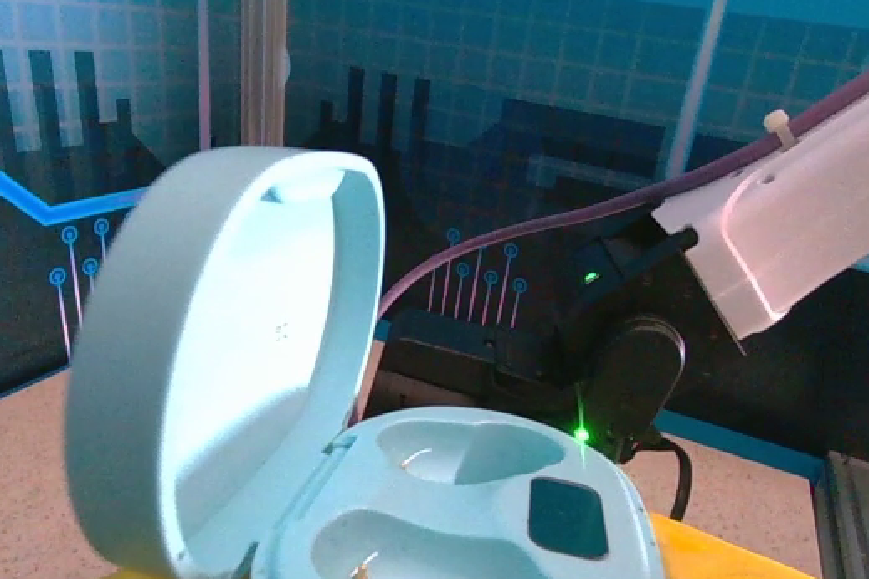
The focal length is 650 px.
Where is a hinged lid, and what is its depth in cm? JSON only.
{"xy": [223, 397], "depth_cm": 7.0}
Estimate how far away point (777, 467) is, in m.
0.667
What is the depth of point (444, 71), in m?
0.719
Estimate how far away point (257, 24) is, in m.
0.761
